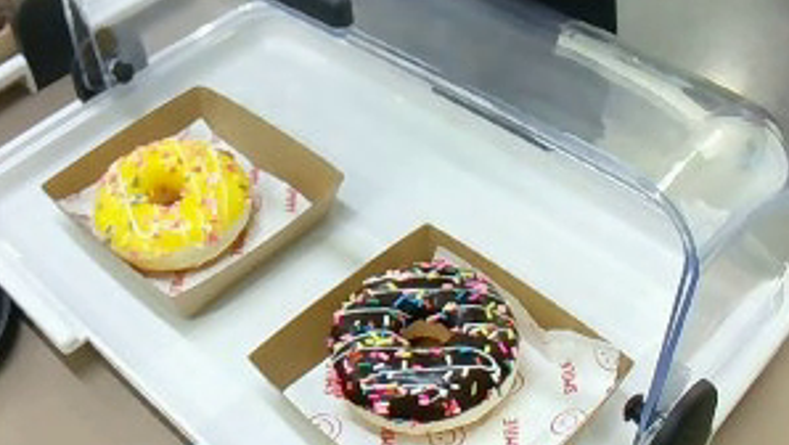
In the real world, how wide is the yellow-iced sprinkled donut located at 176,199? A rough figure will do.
0.09 m
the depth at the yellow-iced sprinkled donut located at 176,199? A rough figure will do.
0.58 m
